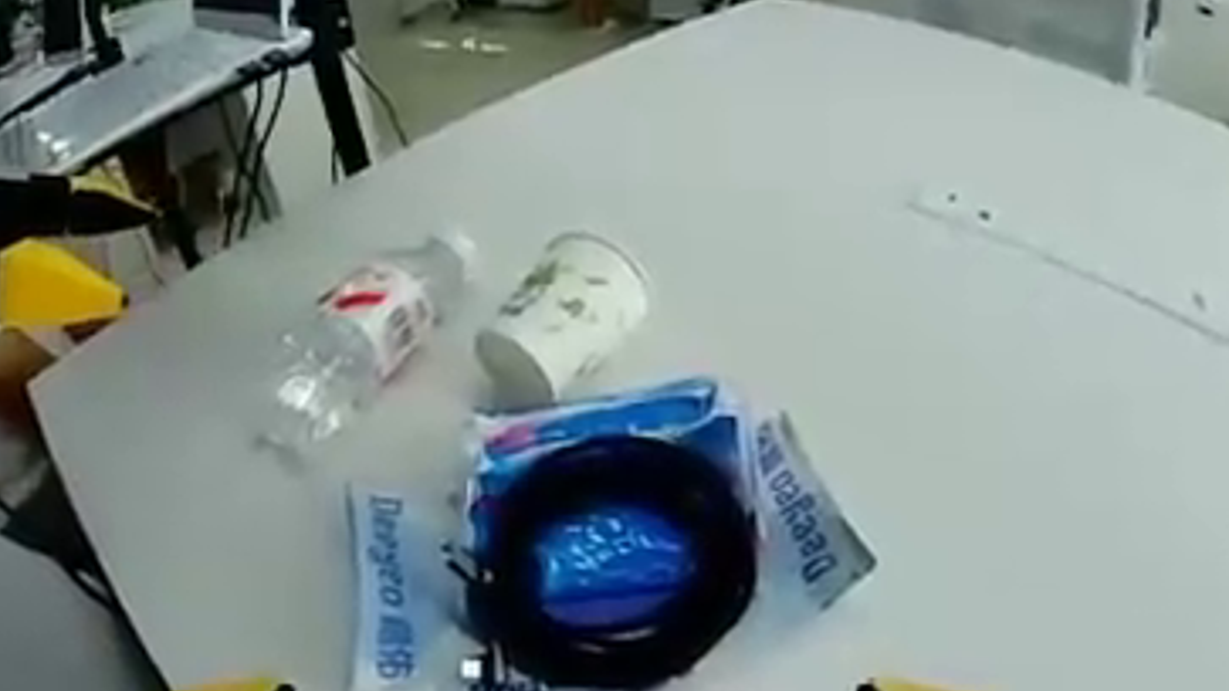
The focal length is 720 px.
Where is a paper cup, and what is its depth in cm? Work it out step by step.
Location: (577, 306)
Opposite edges: (494, 385), (623, 256)
Size in pixels = √((623 − 494)² + (385 − 256)²) = 182 px
Actual size ≈ 9.5 cm
Distance = focal length × actual size / size in pixels = 720 × 9.5 / 182 = 37.6 cm
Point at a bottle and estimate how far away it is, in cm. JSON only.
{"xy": [367, 326], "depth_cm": 37.6}
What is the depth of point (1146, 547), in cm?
25.2
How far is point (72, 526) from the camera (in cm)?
37.7
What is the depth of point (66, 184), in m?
0.267
